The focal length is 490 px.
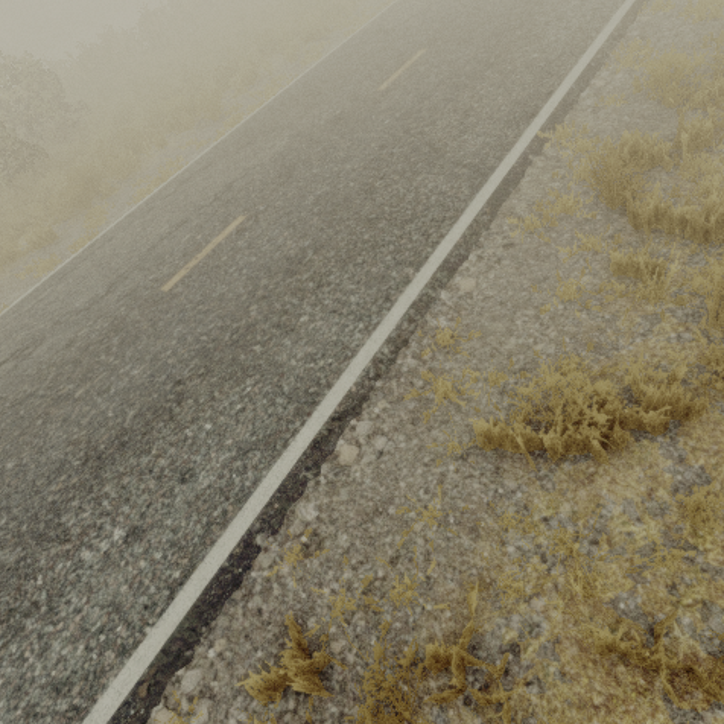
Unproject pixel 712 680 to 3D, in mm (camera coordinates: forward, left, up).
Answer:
(2436, -1776, -1610)

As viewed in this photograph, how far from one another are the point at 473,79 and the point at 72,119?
46.8 feet

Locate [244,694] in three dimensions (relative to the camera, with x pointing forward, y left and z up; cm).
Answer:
(346, 82, -231)

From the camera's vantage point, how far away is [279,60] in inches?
578

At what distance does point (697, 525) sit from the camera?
3163 mm

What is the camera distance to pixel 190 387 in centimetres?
546

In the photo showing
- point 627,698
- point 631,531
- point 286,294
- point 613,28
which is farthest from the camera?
point 613,28

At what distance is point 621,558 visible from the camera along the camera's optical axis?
3189 mm

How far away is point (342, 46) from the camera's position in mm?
12706

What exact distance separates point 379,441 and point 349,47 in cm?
1180

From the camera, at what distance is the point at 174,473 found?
15.5ft

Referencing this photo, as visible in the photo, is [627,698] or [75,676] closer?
[627,698]

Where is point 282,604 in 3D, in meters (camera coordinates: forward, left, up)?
(3.77, 0.60, -1.85)

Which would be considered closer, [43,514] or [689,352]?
[689,352]

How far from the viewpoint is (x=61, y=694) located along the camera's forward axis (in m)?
3.72

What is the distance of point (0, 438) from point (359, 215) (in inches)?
206

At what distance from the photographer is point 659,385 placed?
12.1 feet

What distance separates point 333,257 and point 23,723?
517 centimetres

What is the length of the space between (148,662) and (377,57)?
38.5ft

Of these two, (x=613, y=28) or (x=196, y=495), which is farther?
(x=613, y=28)

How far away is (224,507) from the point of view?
433 centimetres

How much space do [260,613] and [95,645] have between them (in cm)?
134

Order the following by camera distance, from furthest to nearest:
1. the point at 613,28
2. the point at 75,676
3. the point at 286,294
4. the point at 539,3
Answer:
the point at 539,3
the point at 613,28
the point at 286,294
the point at 75,676
